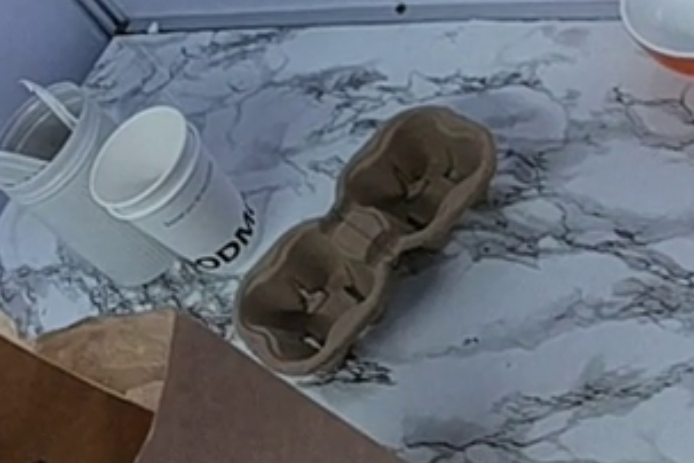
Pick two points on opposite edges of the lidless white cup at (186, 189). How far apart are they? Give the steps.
Physical size ≈ 7.2 cm
Opposite edges: (145, 231), (215, 161)
Apparent size = √((215 − 145)² + (231 − 161)²) = 99 px
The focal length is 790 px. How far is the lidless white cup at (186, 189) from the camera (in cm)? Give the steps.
Depth = focal length × physical size ÷ apparent size = 790 × 7.2 ÷ 99 = 57.5 cm
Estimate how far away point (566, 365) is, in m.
0.45
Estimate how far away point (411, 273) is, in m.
0.54
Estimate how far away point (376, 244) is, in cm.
51.5
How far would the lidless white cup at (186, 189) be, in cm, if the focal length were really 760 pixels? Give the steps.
Depth = focal length × physical size ÷ apparent size = 760 × 7.2 ÷ 99 = 55.3 cm
